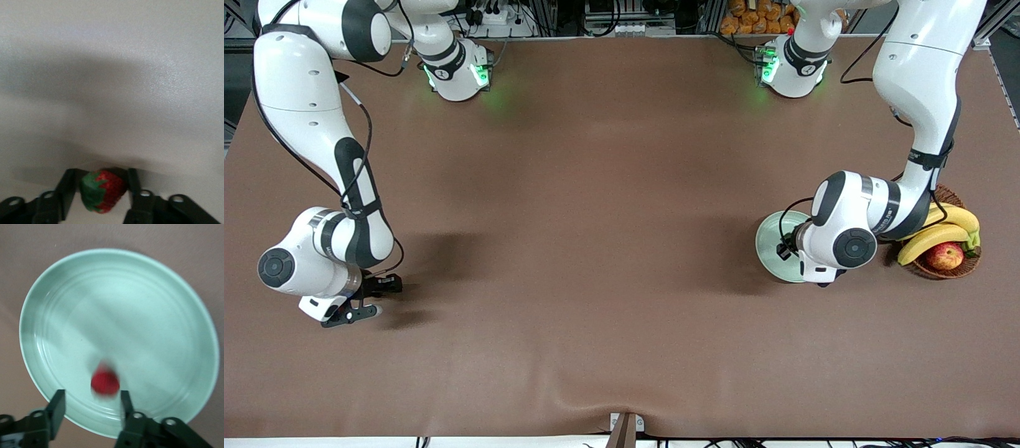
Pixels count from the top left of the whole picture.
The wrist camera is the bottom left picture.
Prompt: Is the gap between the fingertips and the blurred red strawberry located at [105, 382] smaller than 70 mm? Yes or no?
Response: yes

